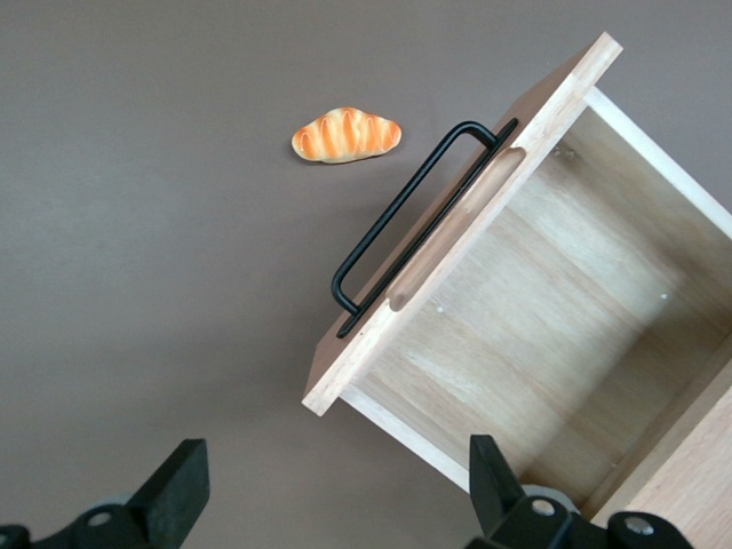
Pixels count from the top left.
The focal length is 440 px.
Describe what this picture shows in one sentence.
An open, empty wooden drawer with a black handle sits on a plain grey surface near a small toy-like bread roll, with two black gripper fingers at the bottom edge.
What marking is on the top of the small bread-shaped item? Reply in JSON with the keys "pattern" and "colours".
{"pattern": "stripes", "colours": ["orange", "cream"]}
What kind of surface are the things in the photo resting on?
A plain grey surface
From the camera, how far is the top drawer at pixel (538, 299)?
around 393 mm
